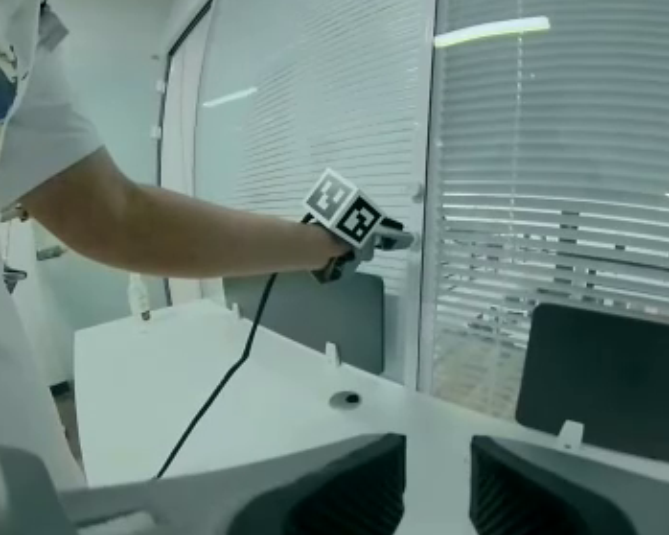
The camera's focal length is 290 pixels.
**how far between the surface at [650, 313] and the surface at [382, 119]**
626 millimetres

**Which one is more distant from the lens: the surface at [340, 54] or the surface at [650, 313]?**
the surface at [340, 54]

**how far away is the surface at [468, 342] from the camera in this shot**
489 millimetres

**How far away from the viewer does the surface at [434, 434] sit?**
439 millimetres

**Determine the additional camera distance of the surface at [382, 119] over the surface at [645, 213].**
338 millimetres

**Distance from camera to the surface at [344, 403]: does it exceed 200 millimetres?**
yes

